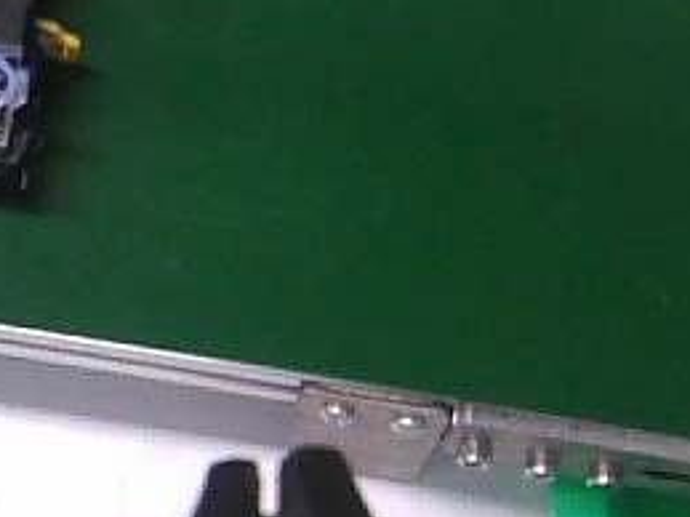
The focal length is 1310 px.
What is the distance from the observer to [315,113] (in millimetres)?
301

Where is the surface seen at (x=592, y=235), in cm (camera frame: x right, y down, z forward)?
(5.5, -0.5, 29.8)

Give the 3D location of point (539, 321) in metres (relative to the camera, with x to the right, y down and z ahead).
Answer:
(0.042, 0.013, 0.289)

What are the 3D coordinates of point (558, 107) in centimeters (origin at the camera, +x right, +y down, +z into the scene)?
(5.0, -3.5, 30.8)

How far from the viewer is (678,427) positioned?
284 mm

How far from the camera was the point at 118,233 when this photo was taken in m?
0.286

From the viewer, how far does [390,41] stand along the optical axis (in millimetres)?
310

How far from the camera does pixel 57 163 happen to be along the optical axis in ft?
0.953

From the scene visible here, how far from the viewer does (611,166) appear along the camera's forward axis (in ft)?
0.999

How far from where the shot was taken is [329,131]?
30.0 centimetres

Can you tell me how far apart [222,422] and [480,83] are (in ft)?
0.356

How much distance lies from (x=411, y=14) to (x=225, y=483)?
0.224 meters

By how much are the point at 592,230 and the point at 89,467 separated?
0.140 m

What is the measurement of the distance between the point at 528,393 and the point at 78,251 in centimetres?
10.2

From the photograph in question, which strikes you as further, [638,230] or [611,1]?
[611,1]

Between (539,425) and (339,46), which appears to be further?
(339,46)

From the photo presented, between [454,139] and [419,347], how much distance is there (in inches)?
2.00

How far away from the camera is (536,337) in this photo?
11.34 inches

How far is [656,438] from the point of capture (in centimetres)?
28.2

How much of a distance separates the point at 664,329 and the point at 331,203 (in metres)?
0.077
